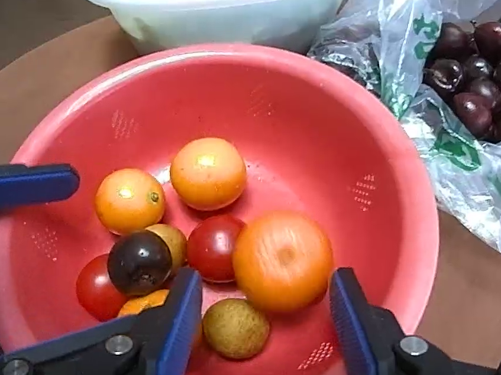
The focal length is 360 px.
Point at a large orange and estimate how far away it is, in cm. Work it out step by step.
Pixel: (283, 261)
Edge pixels: (256, 218), (309, 305)
Size in pixels = √((309 - 256)² + (305 - 218)²) = 102 px
True size ≈ 3.9 cm
Depth = focal length × true size / size in pixels = 360 × 3.9 / 102 = 13.8 cm
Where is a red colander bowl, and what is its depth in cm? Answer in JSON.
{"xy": [204, 59], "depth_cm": 18.9}
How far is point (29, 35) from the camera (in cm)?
128.0
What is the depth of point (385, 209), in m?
0.147
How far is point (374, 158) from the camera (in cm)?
15.7
